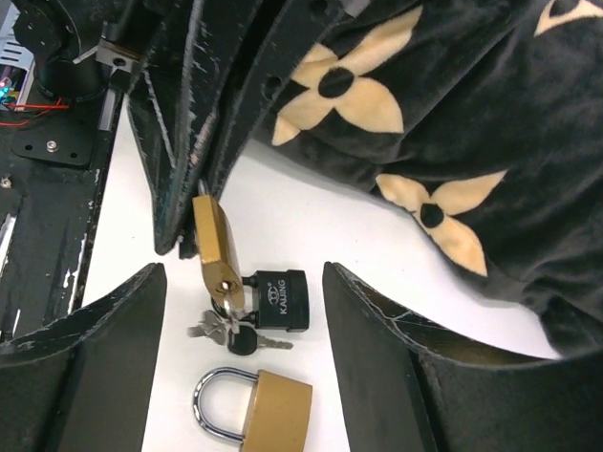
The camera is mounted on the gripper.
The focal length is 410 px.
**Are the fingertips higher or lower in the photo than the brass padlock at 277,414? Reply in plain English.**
In the photo, the fingertips appear higher than the brass padlock at 277,414.

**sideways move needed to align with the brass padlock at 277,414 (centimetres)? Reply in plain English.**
Taken left-right from the claw, the brass padlock at 277,414 is located 2.5 centimetres to the right.

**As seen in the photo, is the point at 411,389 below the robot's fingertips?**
Yes.

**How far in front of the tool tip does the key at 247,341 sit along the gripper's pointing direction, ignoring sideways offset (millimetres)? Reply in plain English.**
The fingertips would draw level with the key at 247,341 after a forward move of 71 millimetres.

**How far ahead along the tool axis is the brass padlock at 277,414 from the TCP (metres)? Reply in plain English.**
For the fingertips to be even with the brass padlock at 277,414, the arm must advance 0.012 metres.

